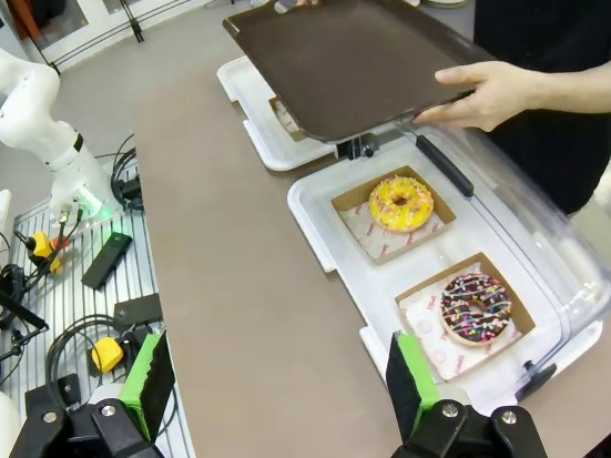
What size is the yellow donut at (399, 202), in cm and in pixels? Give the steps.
Physical span ≈ 9.6 cm
Opposite edges: (369, 204), (433, 204)
Span in the image = 433 - 369 = 64 px
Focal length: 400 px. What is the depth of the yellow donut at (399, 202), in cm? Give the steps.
Depth = focal length · physical span / span in the image = 400 · 9.6 / 64 = 60.0 cm
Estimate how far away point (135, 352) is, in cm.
72.4
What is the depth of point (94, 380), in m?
0.72
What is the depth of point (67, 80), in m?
3.63
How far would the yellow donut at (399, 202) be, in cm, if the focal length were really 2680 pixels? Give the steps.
Depth = focal length · physical span / span in the image = 2680 · 9.6 / 64 = 402.0 cm
